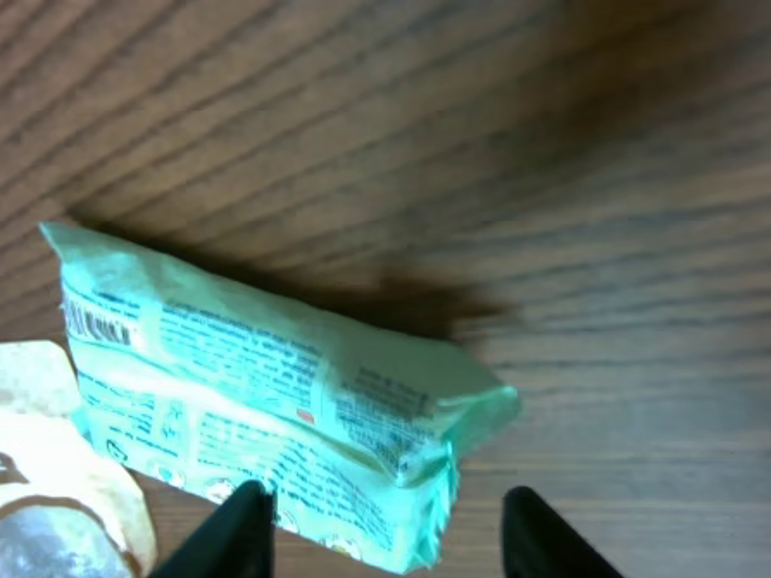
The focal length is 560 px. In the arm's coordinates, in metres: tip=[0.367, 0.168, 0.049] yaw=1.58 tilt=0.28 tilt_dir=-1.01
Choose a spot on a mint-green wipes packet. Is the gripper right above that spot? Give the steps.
Mint-green wipes packet: at (247, 387)
Going straight down, the gripper lands at: (434, 404)
Offset right in the image ≈ -0.047 m
Offset up in the image ≈ -0.011 m (measured in the arm's xy plane; from this camera angle, the point appears above the landing spot)
Image right, in the arm's axes = (cos(yaw), sin(yaw)) = (cos(1.58), sin(1.58)) = (-0.009, 1.000)
Image up, in the arm's axes = (-sin(yaw), cos(yaw)) = (-1.000, -0.009)
Move = offset right · image right + offset up · image up = -0.047 · (-0.009, 1.000) + (-0.011) · (-1.000, -0.009) = (0.011, -0.047) m
Goal = tip + move = (0.367, 0.168) + (0.011, -0.047) = (0.378, 0.121) m
Distance to move = √(0.011² + (-0.047)²) = 0.048 m
Lined up (within 0.02 m)? 0.048 ≥ 0.02, so no
